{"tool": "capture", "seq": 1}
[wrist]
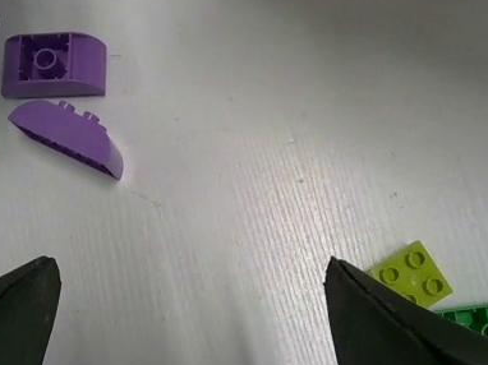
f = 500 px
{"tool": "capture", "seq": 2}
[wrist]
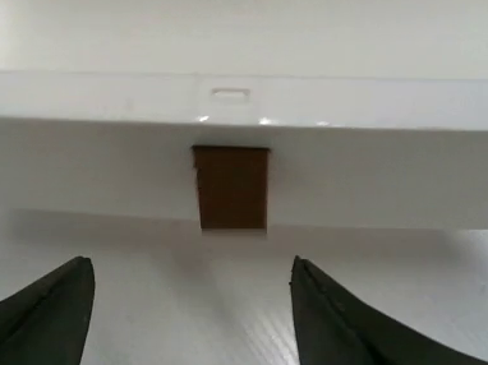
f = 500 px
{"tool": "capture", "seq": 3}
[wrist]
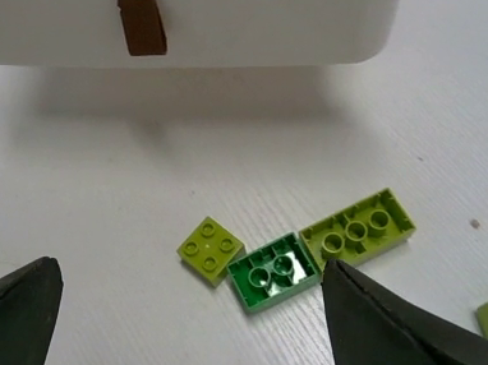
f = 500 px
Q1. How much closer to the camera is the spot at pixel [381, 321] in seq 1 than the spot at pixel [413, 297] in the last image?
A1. 20.6 centimeters.

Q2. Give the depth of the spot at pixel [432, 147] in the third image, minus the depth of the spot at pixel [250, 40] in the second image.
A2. 14.8 centimeters.

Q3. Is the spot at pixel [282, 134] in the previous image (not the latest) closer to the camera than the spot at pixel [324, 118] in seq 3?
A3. Yes.

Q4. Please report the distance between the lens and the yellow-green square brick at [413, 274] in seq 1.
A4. 26.2 centimeters.

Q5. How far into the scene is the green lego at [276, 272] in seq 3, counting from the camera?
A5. 30.4 centimeters.

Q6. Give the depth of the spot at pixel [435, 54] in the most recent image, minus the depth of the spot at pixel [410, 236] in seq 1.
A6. 10.3 centimeters.

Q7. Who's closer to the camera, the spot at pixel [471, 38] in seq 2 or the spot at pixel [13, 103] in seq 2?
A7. The spot at pixel [13, 103] in seq 2.

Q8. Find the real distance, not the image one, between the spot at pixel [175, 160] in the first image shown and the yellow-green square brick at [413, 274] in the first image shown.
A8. 14.6 centimeters.

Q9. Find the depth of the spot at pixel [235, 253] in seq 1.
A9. 28.2 centimeters.

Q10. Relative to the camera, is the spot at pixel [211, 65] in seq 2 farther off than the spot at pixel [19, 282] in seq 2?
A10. No.

